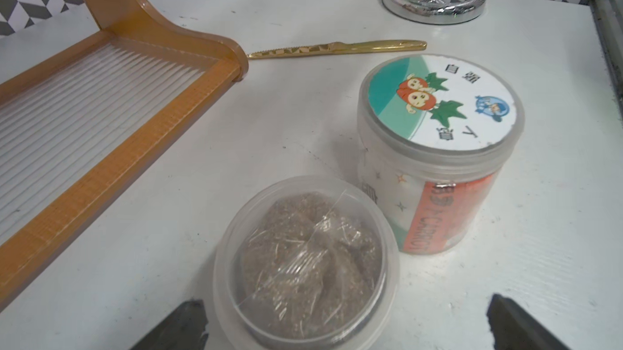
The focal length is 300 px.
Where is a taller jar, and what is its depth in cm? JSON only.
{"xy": [438, 146], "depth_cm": 13.8}
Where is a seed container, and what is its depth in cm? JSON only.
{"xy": [306, 269], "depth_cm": 12.3}
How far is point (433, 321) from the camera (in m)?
0.164
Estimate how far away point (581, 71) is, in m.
0.321
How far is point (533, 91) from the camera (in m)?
0.301
